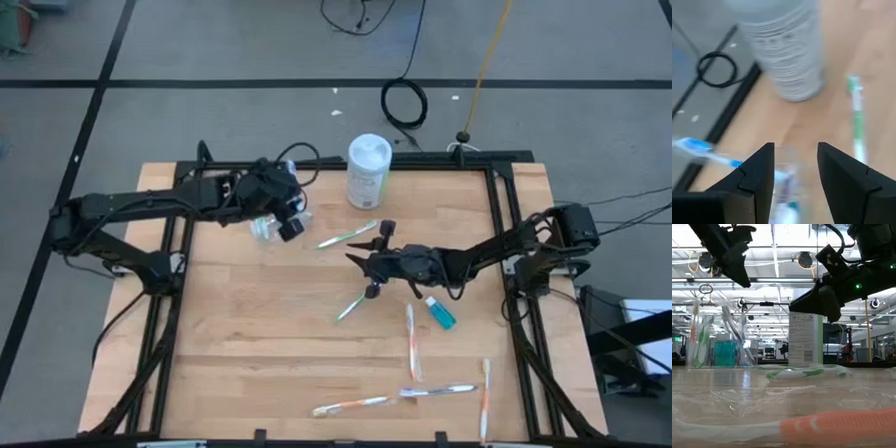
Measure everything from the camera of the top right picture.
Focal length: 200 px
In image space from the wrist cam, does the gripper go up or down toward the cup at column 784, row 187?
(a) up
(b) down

(b)

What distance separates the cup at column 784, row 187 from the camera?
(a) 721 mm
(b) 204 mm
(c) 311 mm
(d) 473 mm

(c)

